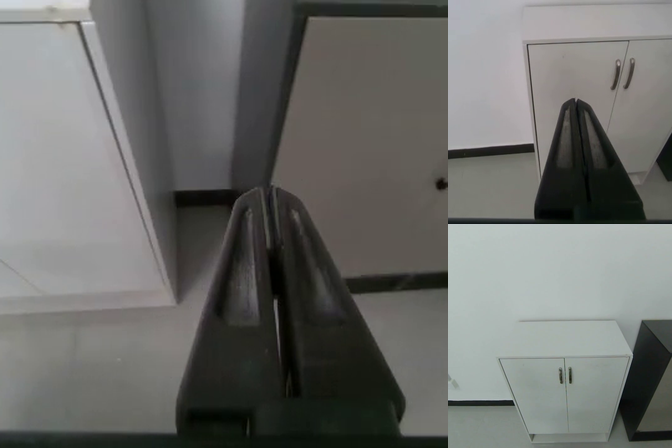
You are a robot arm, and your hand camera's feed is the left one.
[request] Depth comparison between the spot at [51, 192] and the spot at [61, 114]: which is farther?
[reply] the spot at [51, 192]
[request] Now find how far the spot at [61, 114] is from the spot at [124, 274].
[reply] about 480 mm
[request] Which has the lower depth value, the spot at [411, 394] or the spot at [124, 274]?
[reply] the spot at [124, 274]
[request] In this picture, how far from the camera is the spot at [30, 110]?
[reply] about 461 mm
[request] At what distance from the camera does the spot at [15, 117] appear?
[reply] about 471 mm
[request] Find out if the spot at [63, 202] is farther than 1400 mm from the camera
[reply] no
